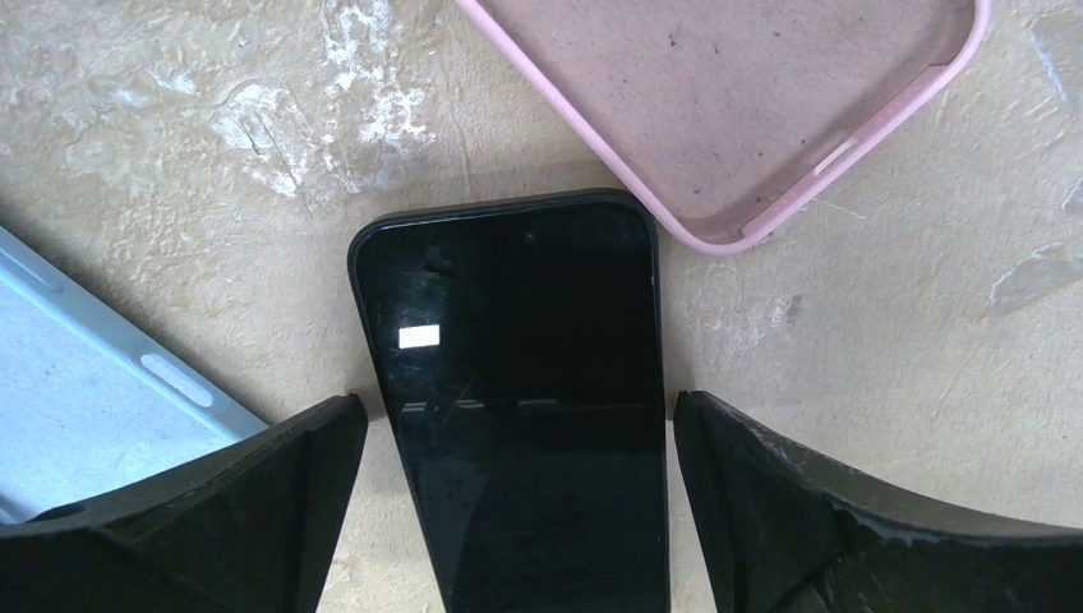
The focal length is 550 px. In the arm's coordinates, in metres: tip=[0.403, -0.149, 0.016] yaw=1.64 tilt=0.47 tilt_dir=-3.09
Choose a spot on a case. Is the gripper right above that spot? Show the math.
Case: pixel (731, 98)
Going straight down, the gripper lands at: (521, 404)
Error right in the image ~ 0.046 m
Error up in the image ~ 0.077 m
Image right, in the arm's axes = (cos(yaw), sin(yaw)) = (cos(1.64), sin(1.64)) = (-0.069, 0.998)
Image up, in the arm's axes = (-sin(yaw), cos(yaw)) = (-0.998, -0.069)
Move = error right * image right + error up * image up = 0.046 * (-0.069, 0.998) + 0.077 * (-0.998, -0.069) = (-0.080, 0.041) m
Goal = tip + move = (0.403, -0.149) + (-0.080, 0.041) = (0.323, -0.108) m
Length of the move = sqrt((-0.080)**2 + 0.041**2) = 0.090 m
Lined up (within 0.02 m)? 0.090 >= 0.02, so no
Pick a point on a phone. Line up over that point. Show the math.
Phone: pixel (506, 287)
Going straight down, the gripper lands at: (521, 404)
Error right in the image ~ -0.003 m
Error up in the image ~ 0.035 m
Image right, in the arm's axes = (cos(yaw), sin(yaw)) = (cos(1.64), sin(1.64)) = (-0.069, 0.998)
Image up, in the arm's axes = (-sin(yaw), cos(yaw)) = (-0.998, -0.069)
Move = error right * image right + error up * image up = -0.003 * (-0.069, 0.998) + 0.035 * (-0.998, -0.069) = (-0.035, -0.005) m
Goal = tip + move = (0.403, -0.149) + (-0.035, -0.005) = (0.368, -0.154) m
Length of the move = sqrt((-0.035)**2 + (-0.005)**2) = 0.035 m
Lined up to begin with (within 0.02 m)? 0.035 >= 0.02, so no
